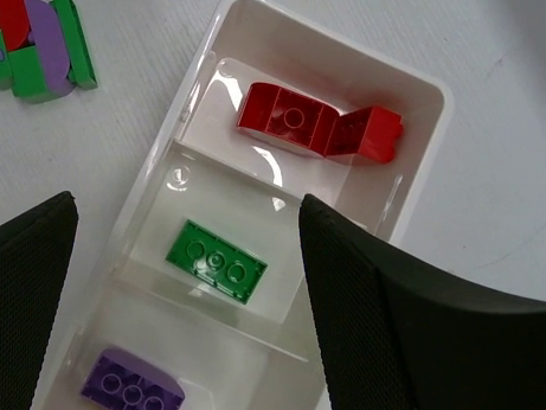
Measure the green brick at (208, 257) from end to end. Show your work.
Physical span ~ 6.4 cm
Endpoints: (177, 240), (256, 284)
Apparent span = sqrt((256 - 177)**2 + (284 - 240)**2) = 90 px
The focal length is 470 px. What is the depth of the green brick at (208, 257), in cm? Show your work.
Depth = focal length * physical span / apparent span = 470 * 6.4 / 90 = 33.4 cm
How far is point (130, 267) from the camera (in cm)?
32.7
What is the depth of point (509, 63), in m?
0.36
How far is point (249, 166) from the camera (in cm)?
33.8
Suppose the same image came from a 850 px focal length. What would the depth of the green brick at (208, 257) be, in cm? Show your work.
Depth = focal length * physical span / apparent span = 850 * 6.4 / 90 = 60.4 cm
